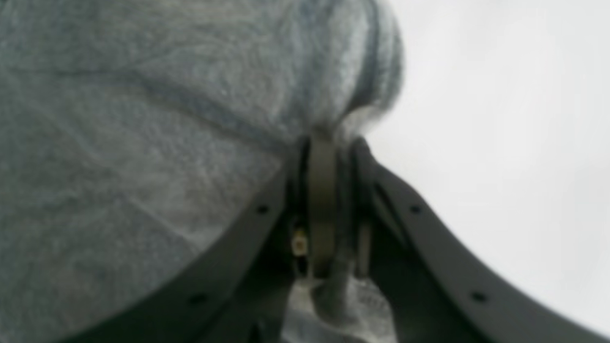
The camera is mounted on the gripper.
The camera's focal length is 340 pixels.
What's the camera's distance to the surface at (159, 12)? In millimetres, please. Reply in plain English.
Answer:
From where the picture was taken, the surface at (159, 12) is about 138 millimetres away.
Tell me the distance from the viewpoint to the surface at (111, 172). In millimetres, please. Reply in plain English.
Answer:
Measured from the camera, the surface at (111, 172) is 139 millimetres away.
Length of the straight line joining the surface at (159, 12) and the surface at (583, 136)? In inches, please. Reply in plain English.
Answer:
The surface at (159, 12) and the surface at (583, 136) sit about 8.1 inches from each other.
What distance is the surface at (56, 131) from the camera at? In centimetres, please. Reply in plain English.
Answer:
Measured from the camera, the surface at (56, 131) is 14.3 centimetres away.
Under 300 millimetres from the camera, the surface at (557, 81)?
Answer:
Yes.
